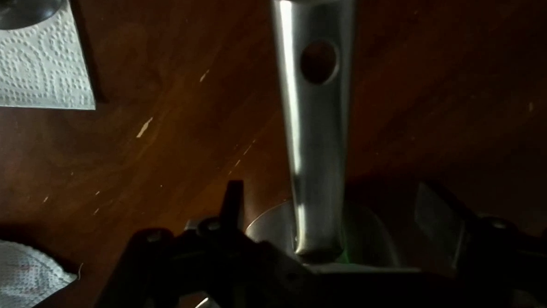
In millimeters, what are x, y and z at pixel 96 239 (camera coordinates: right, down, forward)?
(-154, 74, 293)

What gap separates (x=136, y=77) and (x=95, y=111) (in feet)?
0.130

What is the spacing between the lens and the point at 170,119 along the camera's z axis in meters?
0.231

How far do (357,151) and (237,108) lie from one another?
9.1cm

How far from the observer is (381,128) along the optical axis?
0.236m

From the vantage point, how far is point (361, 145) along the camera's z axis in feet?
0.799

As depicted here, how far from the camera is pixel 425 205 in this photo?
0.512 ft

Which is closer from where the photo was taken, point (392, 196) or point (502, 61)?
point (502, 61)

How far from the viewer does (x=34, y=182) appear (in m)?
0.258

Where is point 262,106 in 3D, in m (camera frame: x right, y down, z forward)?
(-0.007, -0.031, 0.226)

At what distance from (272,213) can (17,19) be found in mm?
204

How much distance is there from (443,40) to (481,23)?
2.1cm

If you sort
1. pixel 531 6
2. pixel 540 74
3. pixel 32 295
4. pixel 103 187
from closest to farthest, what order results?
pixel 531 6
pixel 540 74
pixel 103 187
pixel 32 295

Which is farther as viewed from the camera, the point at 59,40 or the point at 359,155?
the point at 359,155

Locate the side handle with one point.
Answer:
(318,133)

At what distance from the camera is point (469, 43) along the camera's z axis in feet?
0.675

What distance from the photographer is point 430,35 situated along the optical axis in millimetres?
203

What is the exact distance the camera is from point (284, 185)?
0.858ft
